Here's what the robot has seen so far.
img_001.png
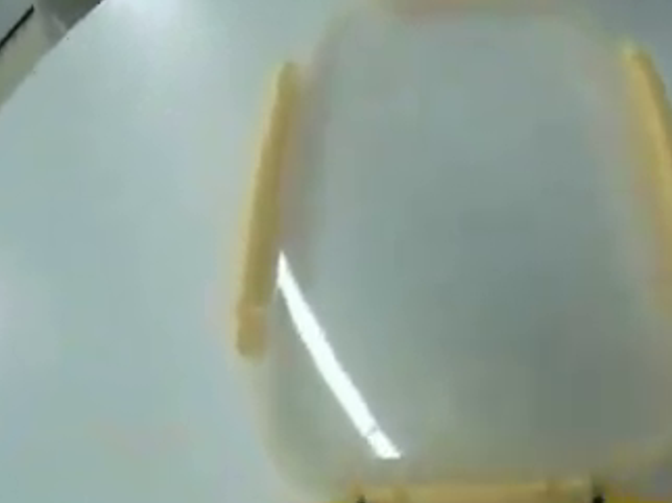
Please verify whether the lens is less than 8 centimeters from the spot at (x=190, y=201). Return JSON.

{"result": false}

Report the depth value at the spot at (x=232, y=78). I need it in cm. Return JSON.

{"result_cm": 21.3}

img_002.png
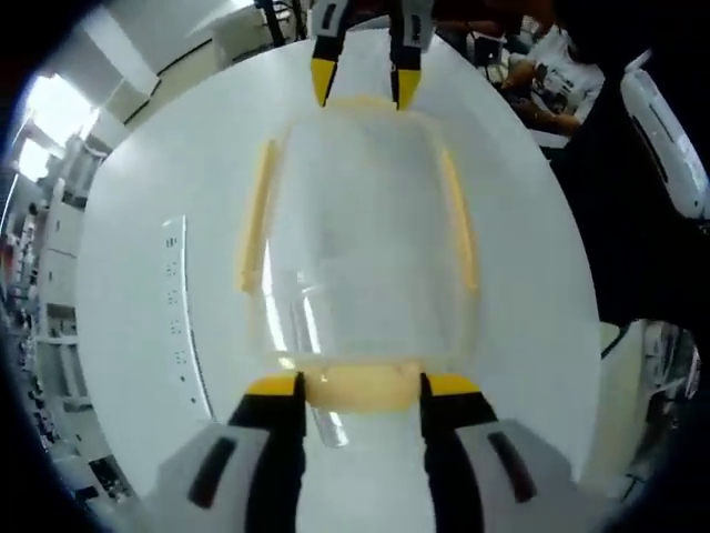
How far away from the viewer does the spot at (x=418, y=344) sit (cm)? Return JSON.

{"result_cm": 22.7}

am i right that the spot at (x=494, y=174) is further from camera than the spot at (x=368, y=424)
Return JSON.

{"result": true}

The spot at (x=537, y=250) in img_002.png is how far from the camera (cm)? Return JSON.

{"result_cm": 23.8}

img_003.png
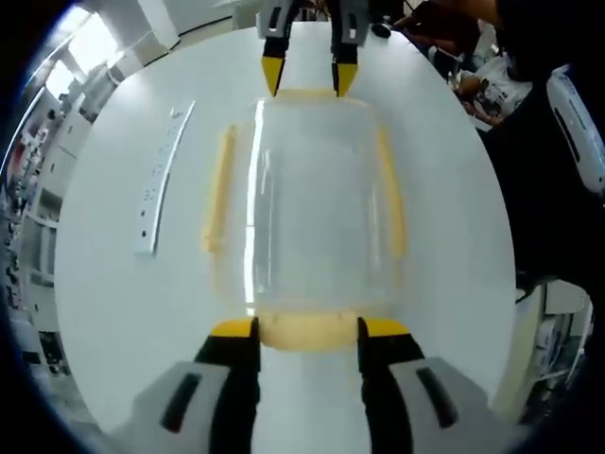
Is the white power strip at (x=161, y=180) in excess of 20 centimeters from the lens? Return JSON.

{"result": true}

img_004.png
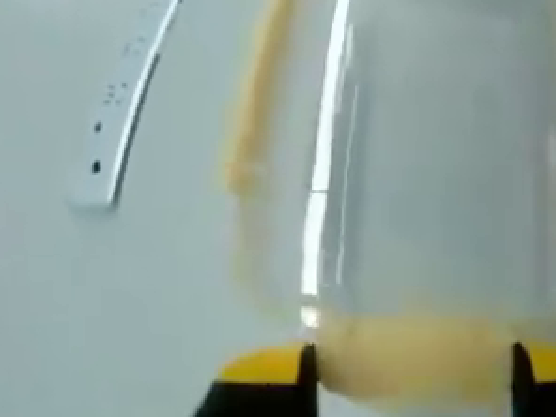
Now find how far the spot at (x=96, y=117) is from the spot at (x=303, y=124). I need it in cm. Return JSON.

{"result_cm": 18.7}

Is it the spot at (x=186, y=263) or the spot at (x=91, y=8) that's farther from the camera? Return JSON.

{"result": "spot at (x=91, y=8)"}

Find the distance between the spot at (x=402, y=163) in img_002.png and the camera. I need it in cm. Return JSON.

{"result_cm": 26.9}

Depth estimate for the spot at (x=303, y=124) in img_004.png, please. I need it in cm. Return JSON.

{"result_cm": 24.1}

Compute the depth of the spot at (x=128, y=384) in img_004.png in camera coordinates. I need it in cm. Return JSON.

{"result_cm": 24.2}

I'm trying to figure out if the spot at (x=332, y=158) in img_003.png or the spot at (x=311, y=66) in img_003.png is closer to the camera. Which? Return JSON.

{"result": "spot at (x=332, y=158) in img_003.png"}

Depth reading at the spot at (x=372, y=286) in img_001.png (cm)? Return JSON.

{"result_cm": 15.0}

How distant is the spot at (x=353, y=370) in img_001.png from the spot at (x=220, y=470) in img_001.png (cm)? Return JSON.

{"result_cm": 6.5}

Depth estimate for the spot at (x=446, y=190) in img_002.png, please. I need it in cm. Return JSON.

{"result_cm": 25.8}

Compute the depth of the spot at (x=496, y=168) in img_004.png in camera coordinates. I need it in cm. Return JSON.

{"result_cm": 19.5}

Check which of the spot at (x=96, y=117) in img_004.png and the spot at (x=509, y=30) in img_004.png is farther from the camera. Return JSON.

{"result": "spot at (x=96, y=117) in img_004.png"}

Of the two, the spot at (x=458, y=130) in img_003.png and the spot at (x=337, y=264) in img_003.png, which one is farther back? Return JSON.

{"result": "spot at (x=458, y=130) in img_003.png"}

